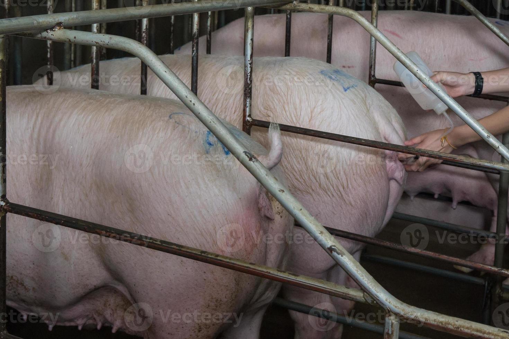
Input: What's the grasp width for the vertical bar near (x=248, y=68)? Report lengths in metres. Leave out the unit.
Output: 0.019
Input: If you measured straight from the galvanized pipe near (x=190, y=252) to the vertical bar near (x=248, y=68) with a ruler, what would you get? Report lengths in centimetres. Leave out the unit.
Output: 71.7
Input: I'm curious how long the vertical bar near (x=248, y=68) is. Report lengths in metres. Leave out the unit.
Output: 0.331
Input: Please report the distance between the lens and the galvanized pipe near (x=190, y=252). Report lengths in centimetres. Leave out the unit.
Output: 174.1
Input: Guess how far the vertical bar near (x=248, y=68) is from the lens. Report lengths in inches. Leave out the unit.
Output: 90.7
